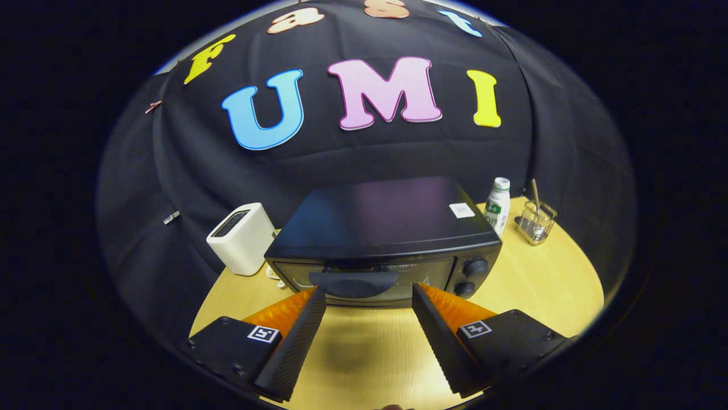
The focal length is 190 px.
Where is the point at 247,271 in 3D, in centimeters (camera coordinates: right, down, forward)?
(-32.3, 17.9, 39.7)

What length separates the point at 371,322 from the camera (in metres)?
0.268

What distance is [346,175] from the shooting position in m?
0.611

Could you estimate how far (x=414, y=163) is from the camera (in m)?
0.591

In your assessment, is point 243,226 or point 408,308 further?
point 243,226

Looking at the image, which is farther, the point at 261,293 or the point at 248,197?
the point at 248,197

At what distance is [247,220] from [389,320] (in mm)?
423

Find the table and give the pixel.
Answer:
[540,285]

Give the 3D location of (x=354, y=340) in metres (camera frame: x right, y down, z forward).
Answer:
(-0.024, 0.241, 0.235)

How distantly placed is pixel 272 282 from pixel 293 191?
0.376 meters

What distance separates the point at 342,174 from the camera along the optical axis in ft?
1.995

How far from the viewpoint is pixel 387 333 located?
0.792ft

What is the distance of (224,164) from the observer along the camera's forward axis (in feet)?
1.777

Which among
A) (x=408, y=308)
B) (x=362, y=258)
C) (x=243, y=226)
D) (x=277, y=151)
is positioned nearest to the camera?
(x=362, y=258)

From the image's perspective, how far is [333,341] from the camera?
0.773 feet

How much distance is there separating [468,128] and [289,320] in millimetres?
713

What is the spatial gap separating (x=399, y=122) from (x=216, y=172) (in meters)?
0.715

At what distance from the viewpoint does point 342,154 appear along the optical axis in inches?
22.54
